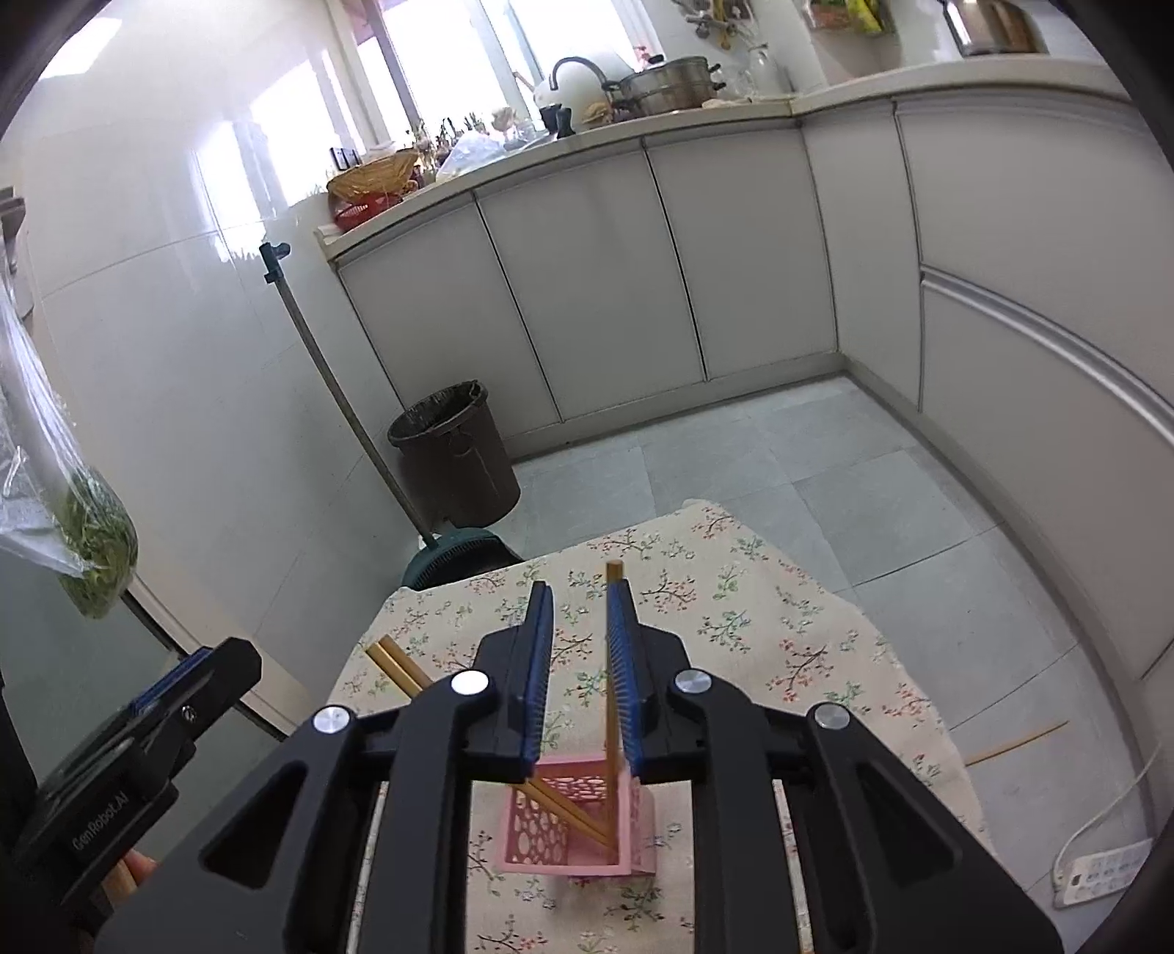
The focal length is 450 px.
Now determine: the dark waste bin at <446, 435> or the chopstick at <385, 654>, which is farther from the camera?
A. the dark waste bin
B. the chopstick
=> A
